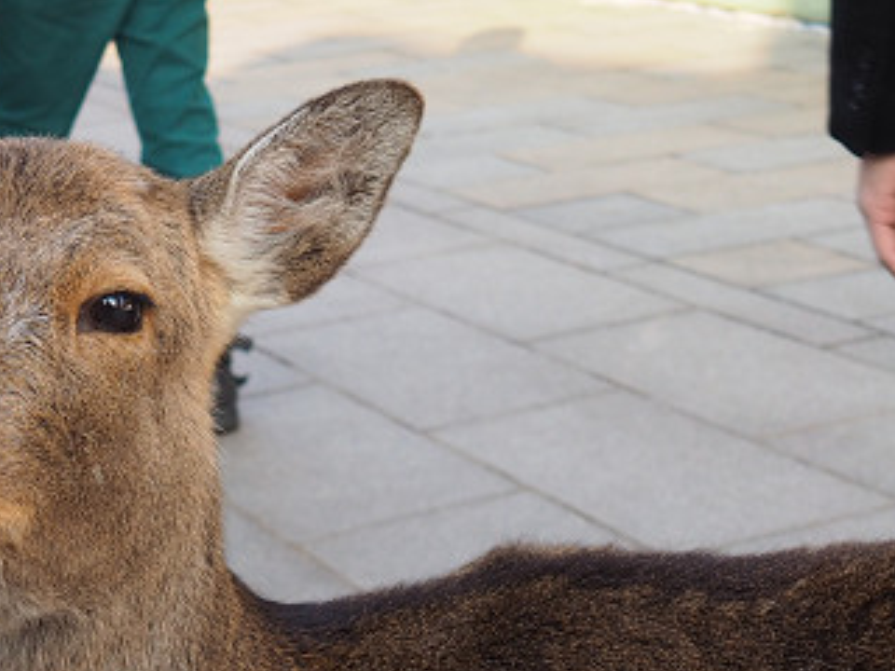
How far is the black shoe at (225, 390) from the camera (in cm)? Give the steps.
Edge pixels: (231, 346), (224, 436)
Real span across the view ≈ 25.5 cm
Apparent span = √((231 − 224)² + (436 − 346)²) = 90 px
Focal length ≈ 1960 px
Depth = focal length × real span / apparent span = 1960 × 25.5 / 90 = 555.3 cm
